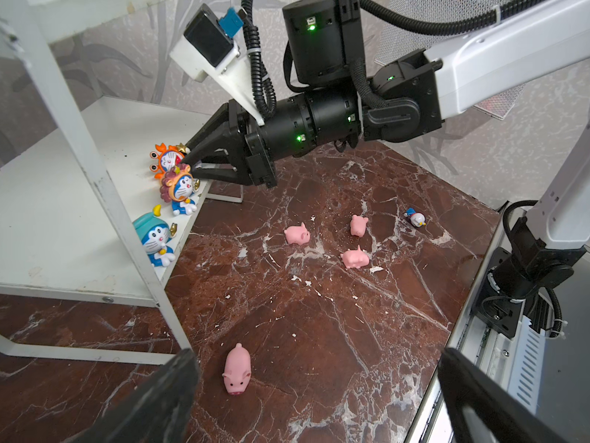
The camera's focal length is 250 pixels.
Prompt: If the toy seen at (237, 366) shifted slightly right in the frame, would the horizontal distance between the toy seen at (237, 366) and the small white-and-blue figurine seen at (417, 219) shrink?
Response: yes

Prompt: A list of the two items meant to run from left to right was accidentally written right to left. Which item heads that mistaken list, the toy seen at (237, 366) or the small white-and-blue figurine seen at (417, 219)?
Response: the small white-and-blue figurine

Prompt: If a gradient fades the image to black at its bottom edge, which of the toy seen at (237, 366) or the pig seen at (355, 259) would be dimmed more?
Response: the toy

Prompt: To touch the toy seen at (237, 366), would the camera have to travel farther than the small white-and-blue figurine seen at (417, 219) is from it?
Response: no

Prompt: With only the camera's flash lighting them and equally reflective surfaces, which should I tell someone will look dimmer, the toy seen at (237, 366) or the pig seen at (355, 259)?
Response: the pig

